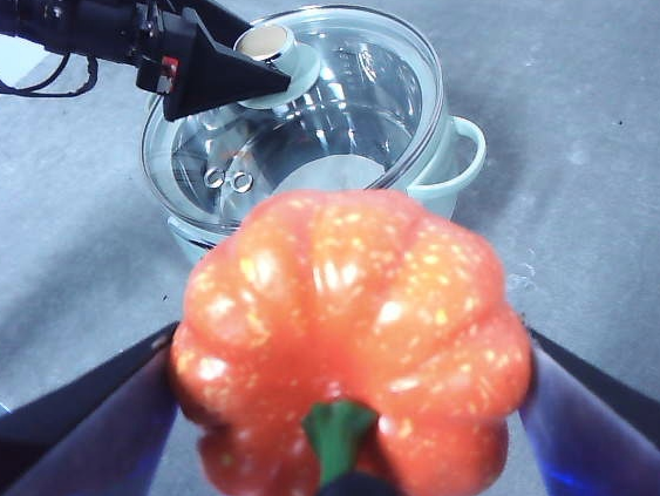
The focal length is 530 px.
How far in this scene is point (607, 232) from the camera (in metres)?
0.434

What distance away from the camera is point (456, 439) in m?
0.080

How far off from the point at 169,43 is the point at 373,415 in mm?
290

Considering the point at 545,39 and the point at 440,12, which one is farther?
the point at 440,12

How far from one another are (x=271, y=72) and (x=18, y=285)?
1.273ft

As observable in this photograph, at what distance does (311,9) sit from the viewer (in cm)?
45.2

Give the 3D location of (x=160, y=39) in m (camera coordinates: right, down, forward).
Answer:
(-0.100, -0.123, 0.314)

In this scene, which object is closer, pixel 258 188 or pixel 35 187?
pixel 258 188

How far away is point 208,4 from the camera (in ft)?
1.262

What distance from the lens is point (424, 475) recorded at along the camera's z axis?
7.4 cm

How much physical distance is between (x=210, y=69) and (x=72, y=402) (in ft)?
0.970

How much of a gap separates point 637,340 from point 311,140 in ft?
1.071

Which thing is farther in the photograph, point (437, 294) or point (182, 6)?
point (182, 6)

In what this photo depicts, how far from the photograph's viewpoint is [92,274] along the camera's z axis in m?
0.550

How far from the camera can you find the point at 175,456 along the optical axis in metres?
0.056

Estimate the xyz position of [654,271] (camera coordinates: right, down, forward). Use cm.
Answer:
(25.4, 1.8, 40.8)

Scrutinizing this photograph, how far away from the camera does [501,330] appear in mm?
95
